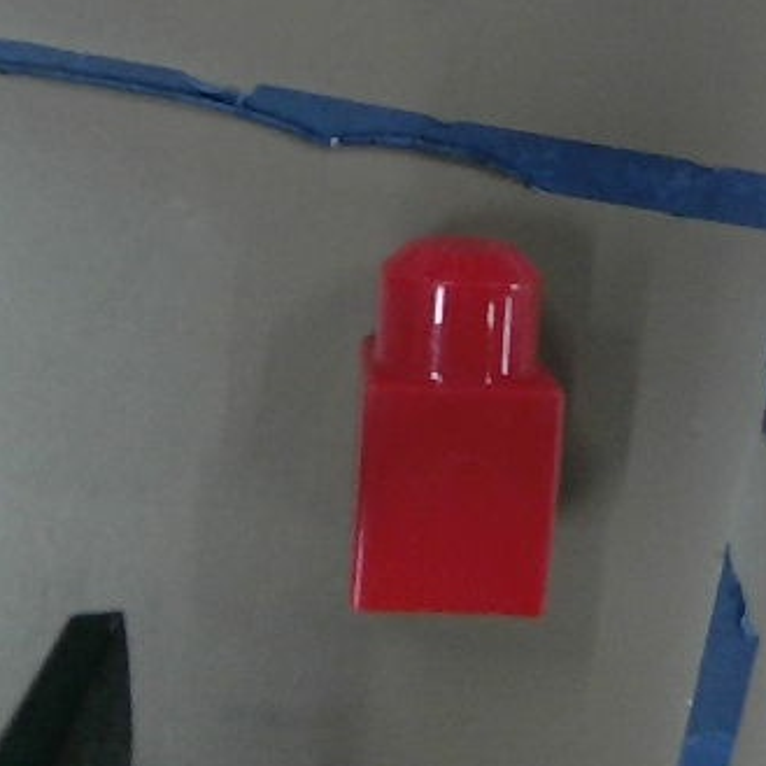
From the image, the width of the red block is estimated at 0.030 m.
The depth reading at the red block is 0.166 m.
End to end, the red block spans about 0.059 m.
